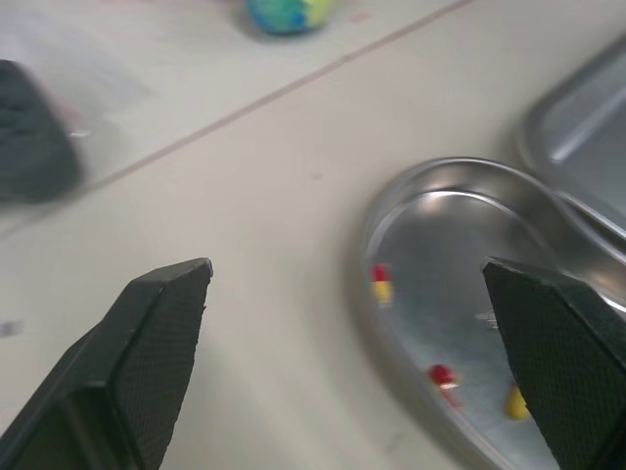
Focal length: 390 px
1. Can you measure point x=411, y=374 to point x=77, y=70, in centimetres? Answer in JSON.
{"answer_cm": 29.1}
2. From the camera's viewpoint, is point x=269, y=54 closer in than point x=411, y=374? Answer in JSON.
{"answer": false}
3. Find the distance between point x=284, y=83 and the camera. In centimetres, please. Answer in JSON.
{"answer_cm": 25.6}
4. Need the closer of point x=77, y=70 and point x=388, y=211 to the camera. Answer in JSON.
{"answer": "point x=388, y=211"}
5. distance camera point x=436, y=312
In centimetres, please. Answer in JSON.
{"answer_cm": 17.7}
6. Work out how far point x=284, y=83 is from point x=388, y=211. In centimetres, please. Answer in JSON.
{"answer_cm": 12.4}
